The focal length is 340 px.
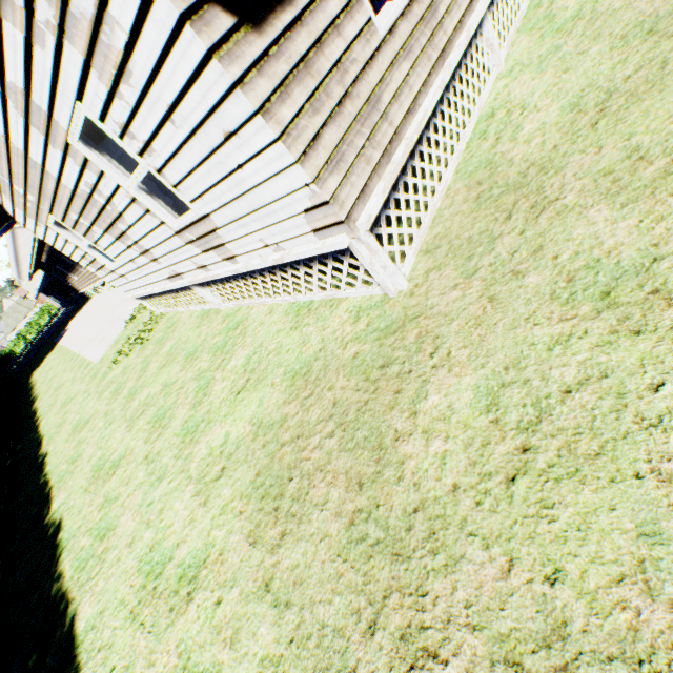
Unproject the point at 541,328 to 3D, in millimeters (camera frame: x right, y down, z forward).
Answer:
(1698, -65, 2793)

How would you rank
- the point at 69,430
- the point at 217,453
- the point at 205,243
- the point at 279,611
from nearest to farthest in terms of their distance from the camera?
the point at 279,611 → the point at 217,453 → the point at 205,243 → the point at 69,430

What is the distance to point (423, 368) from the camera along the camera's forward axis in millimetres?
3311

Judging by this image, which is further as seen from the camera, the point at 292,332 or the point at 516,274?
the point at 292,332

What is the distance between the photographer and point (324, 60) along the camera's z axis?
3.19m

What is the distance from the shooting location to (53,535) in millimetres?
6551

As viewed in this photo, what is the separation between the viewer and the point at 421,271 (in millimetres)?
4168

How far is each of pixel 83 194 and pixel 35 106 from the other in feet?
5.68

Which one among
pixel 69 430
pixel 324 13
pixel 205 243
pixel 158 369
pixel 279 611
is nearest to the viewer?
pixel 279 611

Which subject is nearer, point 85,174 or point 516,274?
point 516,274

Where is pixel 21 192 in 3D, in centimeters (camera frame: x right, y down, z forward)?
(-644, -294, 688)

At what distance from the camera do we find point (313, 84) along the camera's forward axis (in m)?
3.11

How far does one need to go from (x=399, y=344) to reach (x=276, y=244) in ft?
6.74

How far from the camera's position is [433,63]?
445 cm

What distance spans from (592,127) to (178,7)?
13.7 feet

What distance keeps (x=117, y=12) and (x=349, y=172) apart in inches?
84.1

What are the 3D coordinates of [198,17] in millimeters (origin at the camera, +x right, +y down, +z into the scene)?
(-984, -2271, 2395)

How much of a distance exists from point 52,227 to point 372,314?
8.49 meters

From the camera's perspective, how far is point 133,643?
3.64 m

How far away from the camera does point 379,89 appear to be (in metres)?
3.73

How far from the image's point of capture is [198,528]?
13.2 ft

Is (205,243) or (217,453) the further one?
(205,243)

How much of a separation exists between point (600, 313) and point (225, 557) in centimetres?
414
